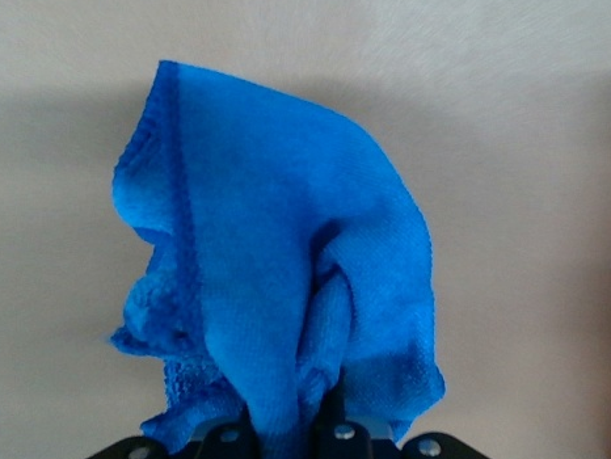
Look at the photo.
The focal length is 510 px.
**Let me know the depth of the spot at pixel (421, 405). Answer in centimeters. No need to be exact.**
17 cm

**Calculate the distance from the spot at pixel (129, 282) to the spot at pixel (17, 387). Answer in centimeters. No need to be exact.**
9 cm

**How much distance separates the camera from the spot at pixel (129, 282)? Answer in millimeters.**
246 mm

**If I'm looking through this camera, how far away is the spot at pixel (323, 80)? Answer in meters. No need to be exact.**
0.21 m

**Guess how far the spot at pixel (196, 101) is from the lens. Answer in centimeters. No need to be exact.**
16 cm

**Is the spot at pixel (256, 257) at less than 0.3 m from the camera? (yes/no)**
yes

